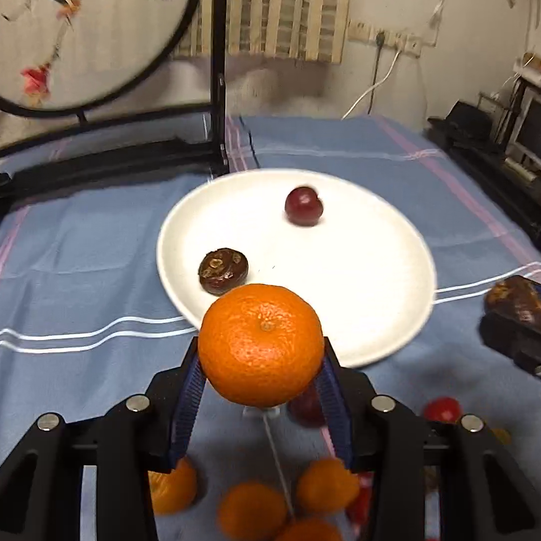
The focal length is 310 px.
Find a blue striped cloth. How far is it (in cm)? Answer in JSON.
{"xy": [64, 291], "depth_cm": 25.1}
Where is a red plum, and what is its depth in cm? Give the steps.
Location: (303, 206)
Edges: (302, 226), (305, 186)
Size in pixels = √((305 - 302)² + (226 - 186)²) = 40 px
Real size ≈ 4.2 cm
Distance from the camera = focal length × real size / size in pixels = 310 × 4.2 / 40 = 32.5 cm
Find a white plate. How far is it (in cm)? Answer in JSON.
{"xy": [373, 261], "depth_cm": 29.8}
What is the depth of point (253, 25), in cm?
72.9
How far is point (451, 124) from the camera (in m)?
0.93
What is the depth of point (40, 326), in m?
0.22
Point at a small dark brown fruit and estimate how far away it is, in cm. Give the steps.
Location: (222, 271)
Edges: (199, 282), (246, 257)
Size in pixels = √((246 - 199)² + (282 - 257)²) = 53 px
Real size ≈ 4.3 cm
Distance from the camera = focal length × real size / size in pixels = 310 × 4.3 / 53 = 25.2 cm
